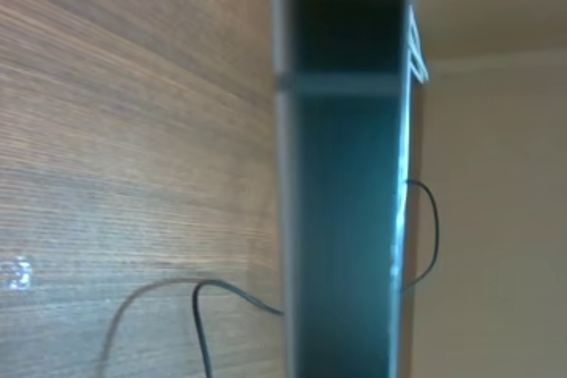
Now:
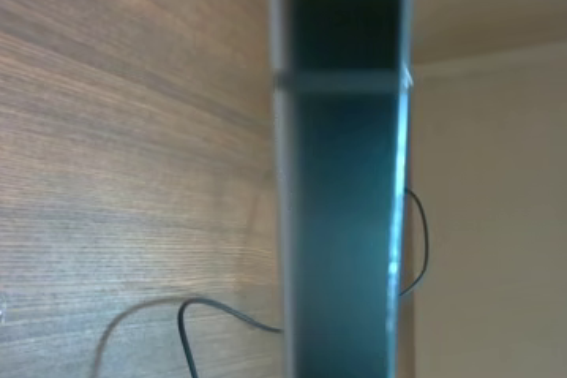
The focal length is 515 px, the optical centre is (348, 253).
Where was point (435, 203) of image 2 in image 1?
[444, 195]
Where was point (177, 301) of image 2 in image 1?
[193, 279]
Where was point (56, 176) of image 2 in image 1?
[85, 146]
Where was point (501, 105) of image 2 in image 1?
[515, 106]
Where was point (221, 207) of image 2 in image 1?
[239, 189]
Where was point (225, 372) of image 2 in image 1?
[233, 351]
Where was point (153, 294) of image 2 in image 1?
[170, 270]
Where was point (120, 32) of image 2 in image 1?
[155, 7]
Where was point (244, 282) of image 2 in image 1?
[255, 264]
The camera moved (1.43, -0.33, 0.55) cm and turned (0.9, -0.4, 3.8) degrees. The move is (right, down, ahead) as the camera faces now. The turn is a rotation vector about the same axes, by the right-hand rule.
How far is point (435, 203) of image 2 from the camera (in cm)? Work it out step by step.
Match in image 1: (444, 195)
Lens distortion: small
Without the rotation = (444, 195) rotated by (-0.9, 0.4, -3.8) degrees = (444, 197)
Disparity in x = 444 − 435 = 9 px, too small to triangulate
Depth by eye ≈ 91.8 cm
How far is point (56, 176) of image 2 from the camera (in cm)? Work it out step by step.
Match in image 1: (85, 146)
Lens distortion: small
Without the rotation = (85, 146) rotated by (-0.9, 0.4, -3.8) degrees = (84, 172)
Disparity in x = 84 − 56 = 28 px
Pixels from centre = 84 − 348 = -264 px
Depth = (focal length × move right − pixels from centre × move ahead) / disparity = (515 × 1.43 − (-264) × 0.55) / 28 = (736.45 − (-145.2)) / 28 = 881.65 / 28 = 31.5 cm
